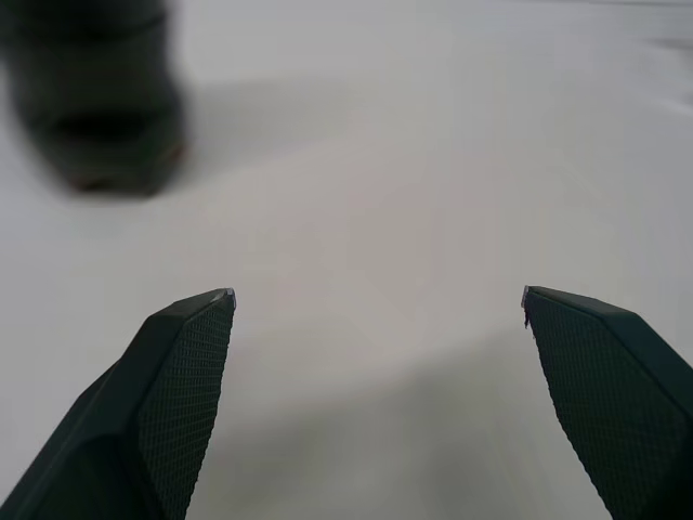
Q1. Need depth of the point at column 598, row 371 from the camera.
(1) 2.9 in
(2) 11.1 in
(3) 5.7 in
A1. (1) 2.9 in

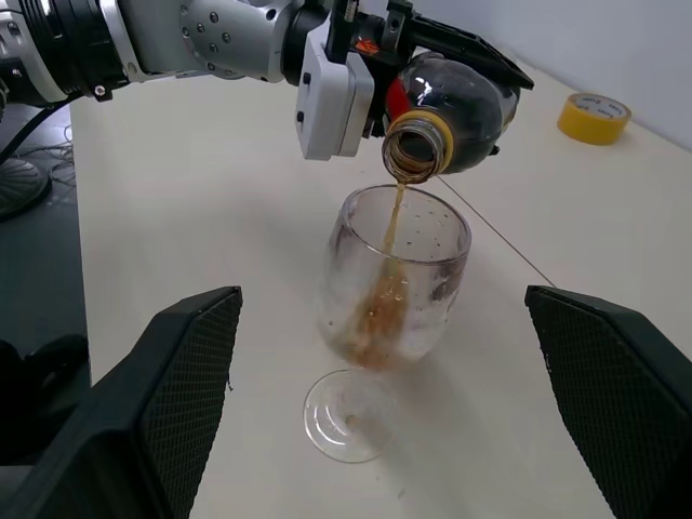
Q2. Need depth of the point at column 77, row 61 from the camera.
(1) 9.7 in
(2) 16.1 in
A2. (1) 9.7 in

